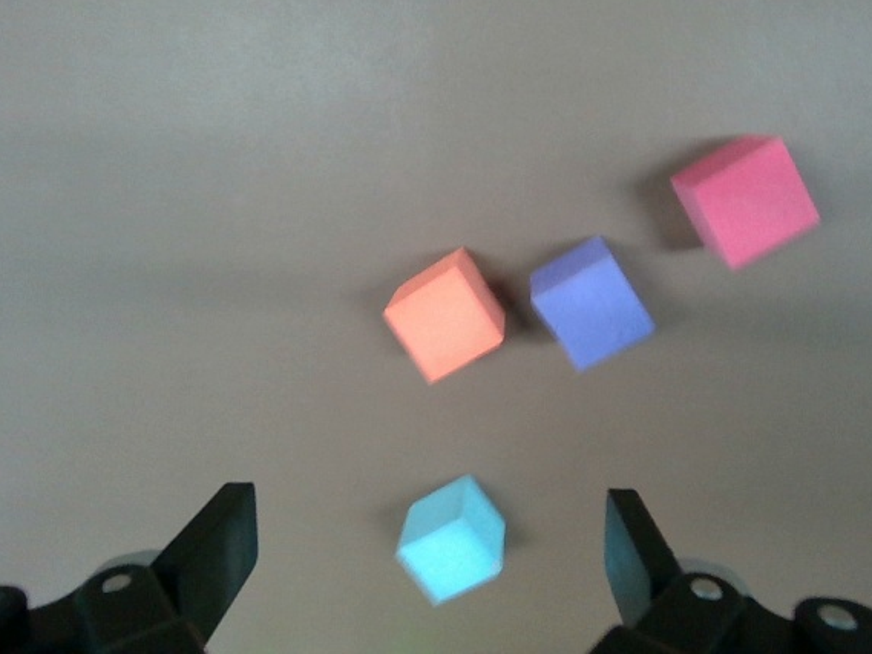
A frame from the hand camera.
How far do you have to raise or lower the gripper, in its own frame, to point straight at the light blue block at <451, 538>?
down by 15.5 centimetres
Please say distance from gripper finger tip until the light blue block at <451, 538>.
32.6 centimetres
